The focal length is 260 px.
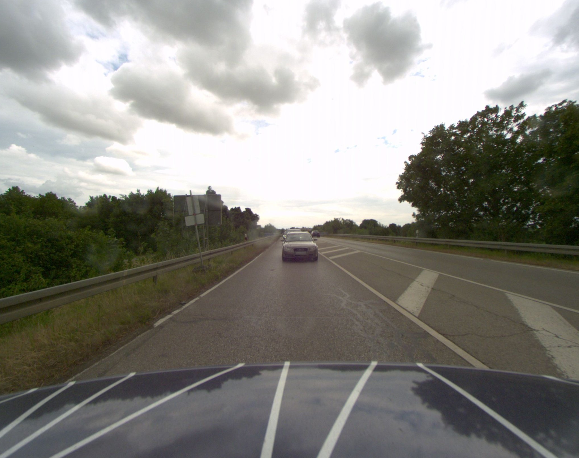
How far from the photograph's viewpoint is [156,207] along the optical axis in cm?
3443

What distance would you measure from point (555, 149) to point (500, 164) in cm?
548

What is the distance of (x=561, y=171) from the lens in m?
13.2

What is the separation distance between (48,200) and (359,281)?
52.4 metres

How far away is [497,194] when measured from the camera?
1917 cm

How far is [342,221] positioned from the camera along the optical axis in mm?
69255

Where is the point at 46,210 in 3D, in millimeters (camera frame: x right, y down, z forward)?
(-40673, -3066, 42758)

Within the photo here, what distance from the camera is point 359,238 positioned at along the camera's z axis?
35.2 m

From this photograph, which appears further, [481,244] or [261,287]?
[481,244]

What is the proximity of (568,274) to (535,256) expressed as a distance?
321cm

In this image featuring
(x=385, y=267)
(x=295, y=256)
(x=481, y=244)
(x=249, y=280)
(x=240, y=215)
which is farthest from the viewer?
(x=240, y=215)

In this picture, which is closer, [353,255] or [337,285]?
[337,285]

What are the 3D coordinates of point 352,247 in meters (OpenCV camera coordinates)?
(5.29, 1.58, 21.85)

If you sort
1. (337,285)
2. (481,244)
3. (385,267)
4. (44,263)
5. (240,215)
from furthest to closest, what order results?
(240,215) → (44,263) → (481,244) → (385,267) → (337,285)

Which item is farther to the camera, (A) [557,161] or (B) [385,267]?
(A) [557,161]

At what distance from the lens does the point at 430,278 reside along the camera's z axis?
25.9 ft

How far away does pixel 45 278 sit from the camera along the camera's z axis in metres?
14.0

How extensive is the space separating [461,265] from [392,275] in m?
3.92

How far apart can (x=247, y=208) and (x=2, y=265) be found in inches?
2099

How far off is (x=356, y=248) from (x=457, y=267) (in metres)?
10.2

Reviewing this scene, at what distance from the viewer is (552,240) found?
13.0m

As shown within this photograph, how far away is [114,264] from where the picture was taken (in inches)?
289

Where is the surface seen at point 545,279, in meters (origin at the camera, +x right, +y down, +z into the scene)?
(7.29, 1.45, 7.37)
